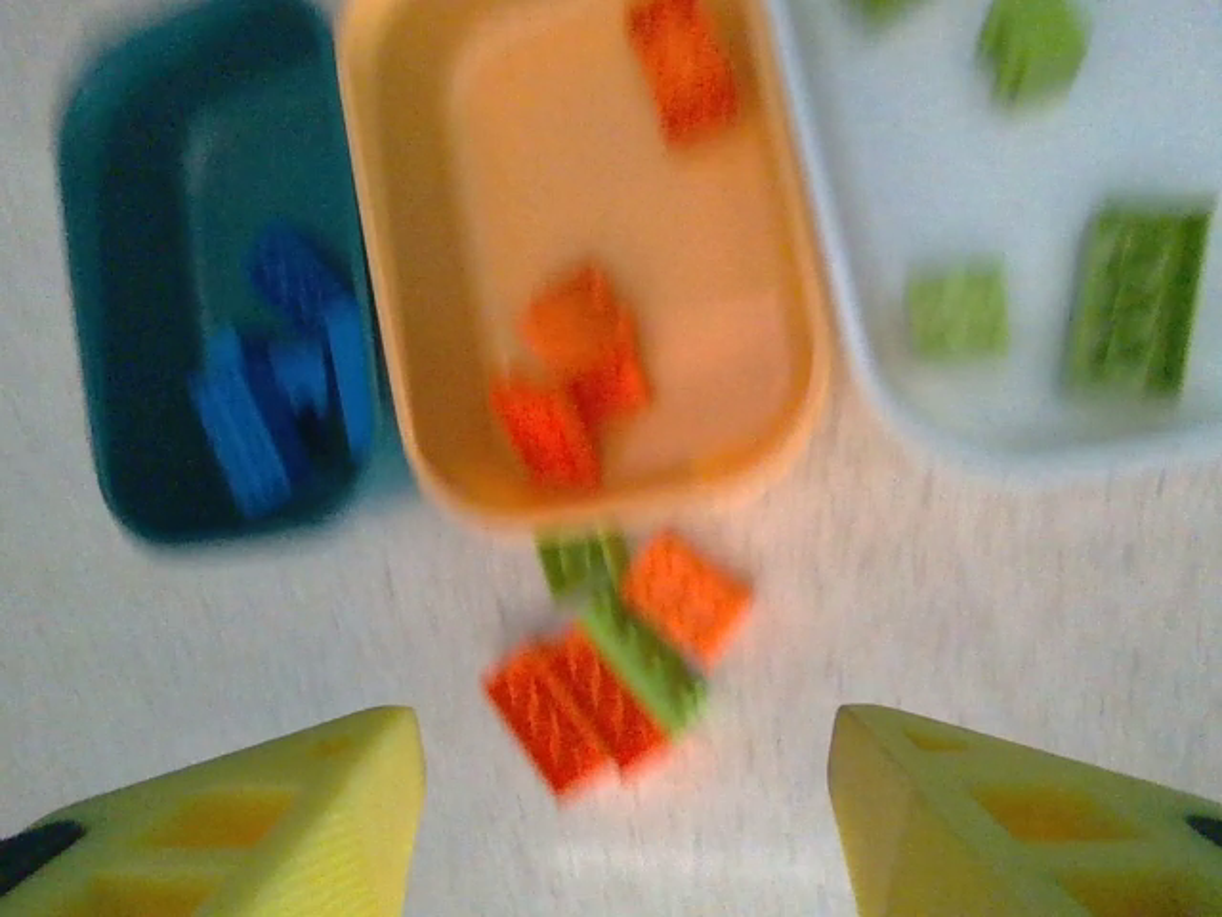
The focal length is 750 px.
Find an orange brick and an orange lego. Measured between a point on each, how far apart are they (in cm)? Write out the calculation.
Orange brick: at (562, 744), depth ≈ 31.9 cm
Orange lego: at (676, 591), depth ≈ 30.1 cm
Difference across the image ≈ 8.3 cm
Depth difference = 31.9 − 30.1 = 1.8 cm
Total distance = √(difference across the image² + depth difference²) = √(8.3² + 1.8²) = 8.5 cm
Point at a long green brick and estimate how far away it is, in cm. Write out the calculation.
Position in the image: (659, 679)
Opposite edges: (591, 605), (694, 718)
Apparent size = √((694 − 591)² + (718 − 605)²) = 153 px
Physical size ≈ 6.0 cm
Depth = focal length × physical size / apparent size = 750 × 6.0 / 153 = 29.4 cm
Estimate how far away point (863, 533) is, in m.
0.295
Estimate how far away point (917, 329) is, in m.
0.277
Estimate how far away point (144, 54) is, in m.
0.346
